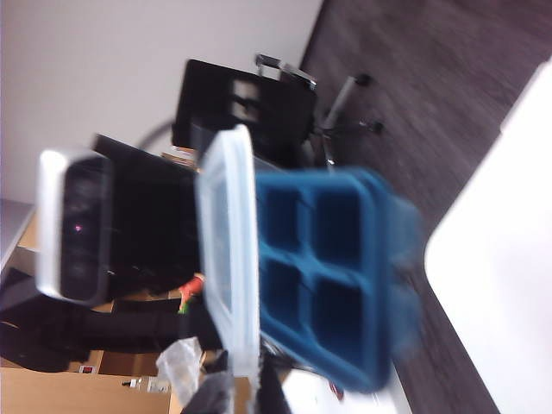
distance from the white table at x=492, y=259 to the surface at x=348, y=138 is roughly 1.98m
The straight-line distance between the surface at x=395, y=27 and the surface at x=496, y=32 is 0.77m.
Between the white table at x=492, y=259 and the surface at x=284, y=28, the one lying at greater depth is the surface at x=284, y=28.
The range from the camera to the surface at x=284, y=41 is 3.16m.
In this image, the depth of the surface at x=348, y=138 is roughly 2.34m.
